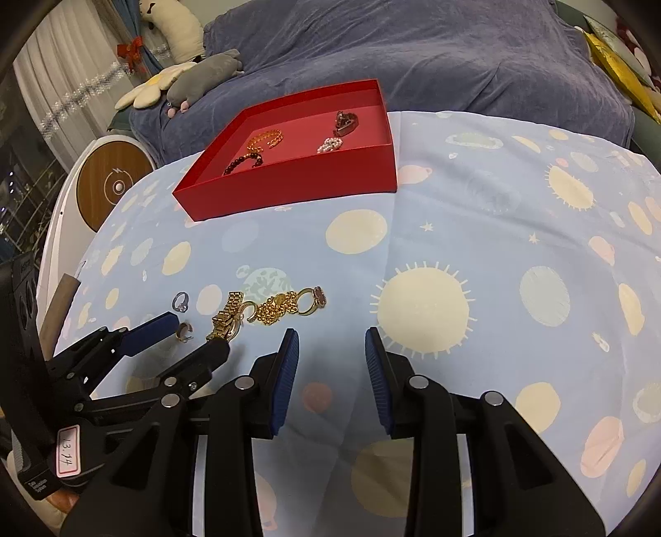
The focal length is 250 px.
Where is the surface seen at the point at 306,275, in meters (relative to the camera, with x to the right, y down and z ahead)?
(-0.018, 0.006, 0.193)

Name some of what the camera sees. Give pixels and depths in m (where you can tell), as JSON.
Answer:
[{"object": "small hoop earring", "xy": [184, 331]}, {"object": "dark bead bracelet", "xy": [244, 162]}, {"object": "silver ring", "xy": [181, 300]}, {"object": "blue planet-print cloth", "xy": [475, 248], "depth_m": 0.168}, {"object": "gold ring", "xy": [312, 300]}, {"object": "red tray", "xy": [289, 188], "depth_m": 0.229}]

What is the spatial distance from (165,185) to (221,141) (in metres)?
0.171

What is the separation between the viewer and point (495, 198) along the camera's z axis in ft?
0.606

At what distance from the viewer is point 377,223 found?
20.5cm

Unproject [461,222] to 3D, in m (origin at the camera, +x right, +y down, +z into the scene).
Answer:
(0.106, -0.037, 0.184)

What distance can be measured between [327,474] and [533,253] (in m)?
0.208

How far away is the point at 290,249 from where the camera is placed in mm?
212

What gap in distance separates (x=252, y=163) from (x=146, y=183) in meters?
0.352

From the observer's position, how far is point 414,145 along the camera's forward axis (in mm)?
253

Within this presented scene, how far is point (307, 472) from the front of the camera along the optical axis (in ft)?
0.366

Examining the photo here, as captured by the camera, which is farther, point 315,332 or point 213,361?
point 315,332

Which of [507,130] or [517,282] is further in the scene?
[507,130]

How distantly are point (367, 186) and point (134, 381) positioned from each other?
0.946 feet

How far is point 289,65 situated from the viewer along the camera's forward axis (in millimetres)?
802

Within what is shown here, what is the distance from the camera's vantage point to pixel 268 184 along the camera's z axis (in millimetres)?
226

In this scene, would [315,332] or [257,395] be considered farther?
[315,332]

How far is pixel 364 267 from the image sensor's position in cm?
18.4
